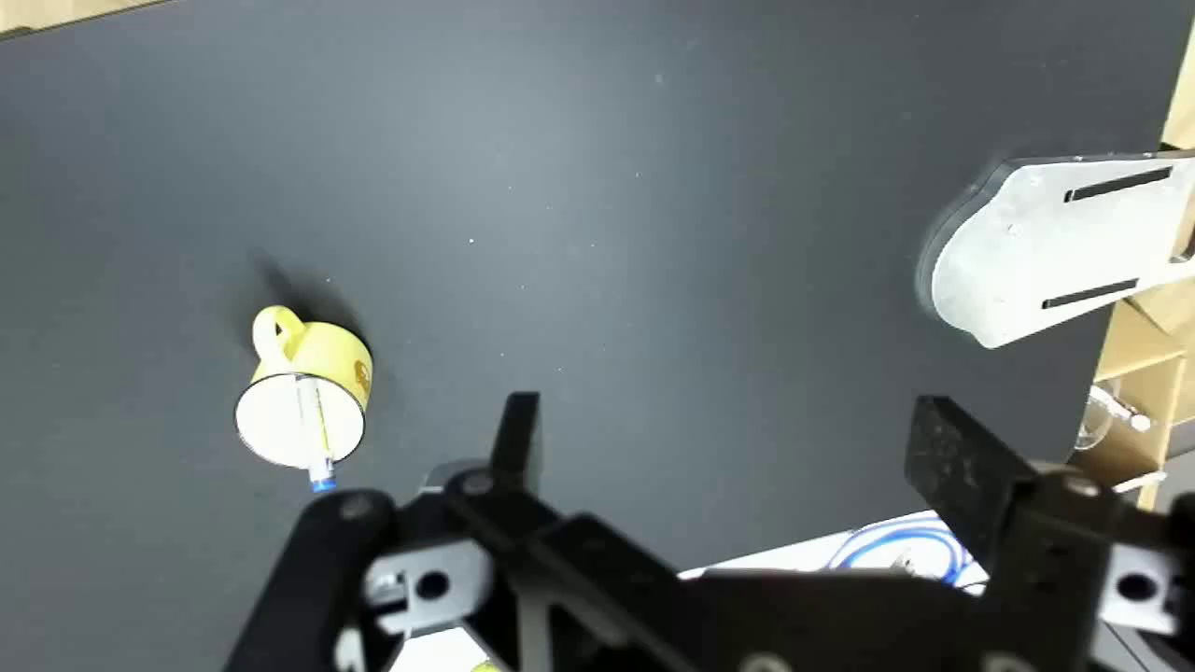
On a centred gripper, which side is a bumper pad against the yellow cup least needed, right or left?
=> right
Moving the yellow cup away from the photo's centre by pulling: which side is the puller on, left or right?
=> left
